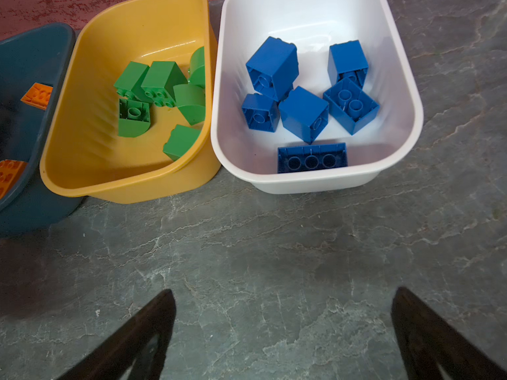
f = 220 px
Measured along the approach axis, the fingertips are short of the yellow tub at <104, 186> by 9.7 cm.
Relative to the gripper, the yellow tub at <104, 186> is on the left.
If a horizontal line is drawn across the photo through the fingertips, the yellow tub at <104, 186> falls above it.
